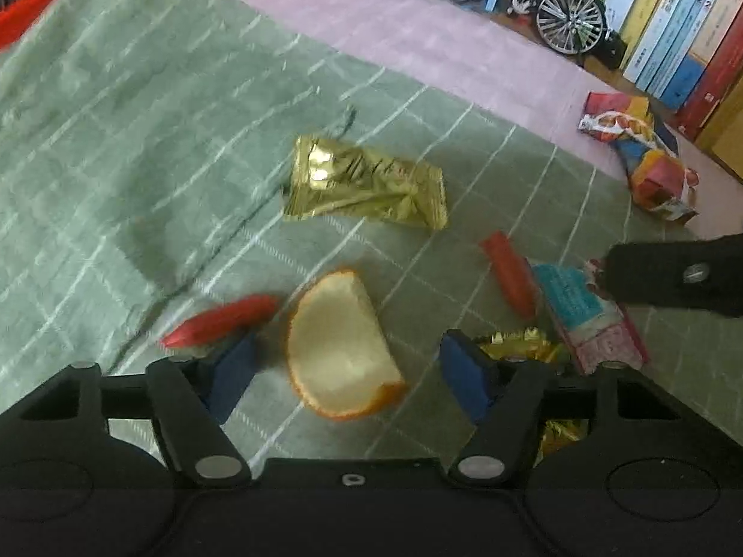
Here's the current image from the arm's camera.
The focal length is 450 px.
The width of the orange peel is 3.7 centimetres.
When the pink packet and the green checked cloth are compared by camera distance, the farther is the green checked cloth.
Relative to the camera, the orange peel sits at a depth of 15.4 centimetres.
